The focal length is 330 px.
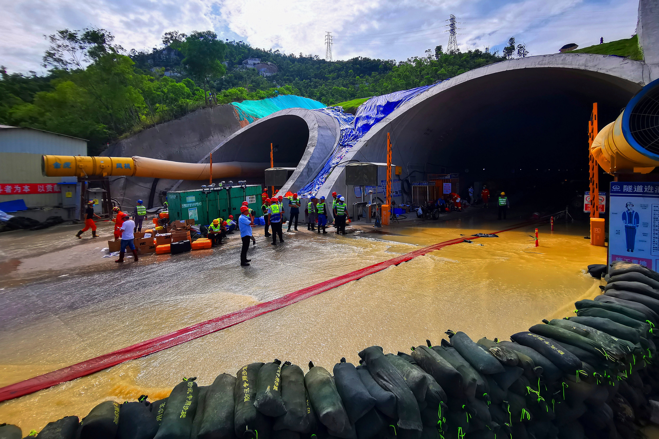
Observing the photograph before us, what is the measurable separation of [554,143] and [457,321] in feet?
107

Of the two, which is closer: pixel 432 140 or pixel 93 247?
pixel 93 247

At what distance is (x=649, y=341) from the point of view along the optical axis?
395 cm

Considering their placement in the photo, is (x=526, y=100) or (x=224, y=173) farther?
(x=224, y=173)

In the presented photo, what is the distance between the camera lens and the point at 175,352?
189 inches

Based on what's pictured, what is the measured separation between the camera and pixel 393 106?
2100cm

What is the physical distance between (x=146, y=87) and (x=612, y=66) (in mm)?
39328

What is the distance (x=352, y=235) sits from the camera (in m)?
14.2

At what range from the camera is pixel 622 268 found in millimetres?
5508

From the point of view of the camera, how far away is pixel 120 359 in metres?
4.68

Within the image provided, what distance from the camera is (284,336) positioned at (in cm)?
515

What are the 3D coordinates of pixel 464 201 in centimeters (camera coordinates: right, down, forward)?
(1033, -139, 2512)

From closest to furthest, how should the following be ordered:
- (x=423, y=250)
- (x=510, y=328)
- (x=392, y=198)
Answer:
(x=510, y=328) < (x=423, y=250) < (x=392, y=198)

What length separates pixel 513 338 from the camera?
388cm

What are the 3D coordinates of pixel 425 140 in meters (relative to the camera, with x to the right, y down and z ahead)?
(6.40, -5.28, 21.89)

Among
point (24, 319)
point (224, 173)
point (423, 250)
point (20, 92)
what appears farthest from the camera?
point (20, 92)

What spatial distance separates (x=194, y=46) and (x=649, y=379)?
44.2m

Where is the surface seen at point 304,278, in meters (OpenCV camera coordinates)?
(-0.61, 1.46, 8.09)

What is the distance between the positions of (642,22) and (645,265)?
33.5 ft

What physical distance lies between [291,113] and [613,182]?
65.9 feet

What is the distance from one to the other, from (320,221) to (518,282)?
28.6 feet

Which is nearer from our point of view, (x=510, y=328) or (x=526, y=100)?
(x=510, y=328)

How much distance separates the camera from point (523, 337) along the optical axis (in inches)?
148
